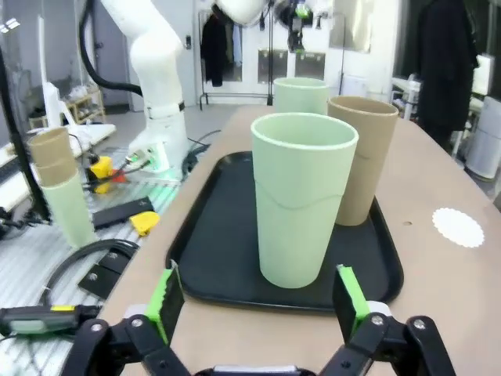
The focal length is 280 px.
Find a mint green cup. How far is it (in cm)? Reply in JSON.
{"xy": [303, 152], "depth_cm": 18.8}
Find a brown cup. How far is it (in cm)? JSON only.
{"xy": [373, 117], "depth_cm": 27.5}
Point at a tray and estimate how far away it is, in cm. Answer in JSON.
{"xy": [214, 246], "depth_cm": 33.1}
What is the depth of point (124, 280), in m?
0.28
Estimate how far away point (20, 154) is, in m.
0.39
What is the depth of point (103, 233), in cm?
57.0
